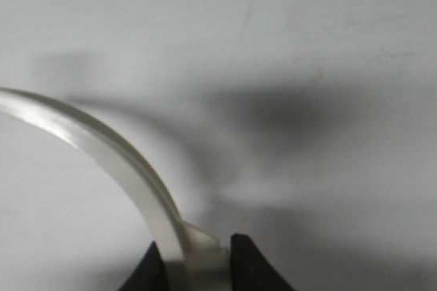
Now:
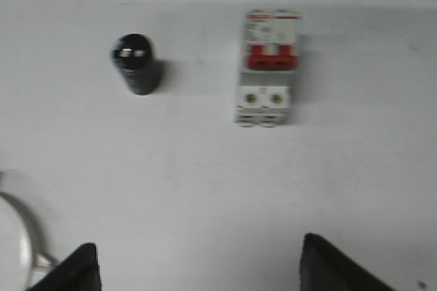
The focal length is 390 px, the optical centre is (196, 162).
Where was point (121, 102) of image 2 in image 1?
out of view
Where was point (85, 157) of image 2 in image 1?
[118, 32]
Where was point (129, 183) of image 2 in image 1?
[219, 75]
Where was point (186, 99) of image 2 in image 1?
out of view
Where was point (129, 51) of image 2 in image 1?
out of view
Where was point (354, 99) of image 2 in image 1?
out of view
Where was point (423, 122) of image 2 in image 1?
out of view
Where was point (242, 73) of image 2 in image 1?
out of view
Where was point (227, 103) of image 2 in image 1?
out of view
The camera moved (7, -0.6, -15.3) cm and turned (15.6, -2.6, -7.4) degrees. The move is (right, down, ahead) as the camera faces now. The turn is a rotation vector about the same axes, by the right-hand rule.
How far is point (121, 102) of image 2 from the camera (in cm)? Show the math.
Match in image 1: out of view, so can't triangulate
Depth by eye ~ 32.4 cm
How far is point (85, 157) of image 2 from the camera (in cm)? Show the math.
Match in image 1: (118, 32)
Lens distortion: small
With the camera's turn undone = (118, 32) rotated by (-15.6, 2.6, 7.4) degrees = (150, 136)
Disparity in x = 150 - 85 = 65 px
Pixels from centre = 150 - 196 = -46 px
Depth = (focal length * move right - pixels from centre * move ahead) / disparity = (390 * 7 - (-46) * (-15.3)) / 65 = (2730 - 703.8) / 65 = 2026.2 / 65 = 31.2 cm
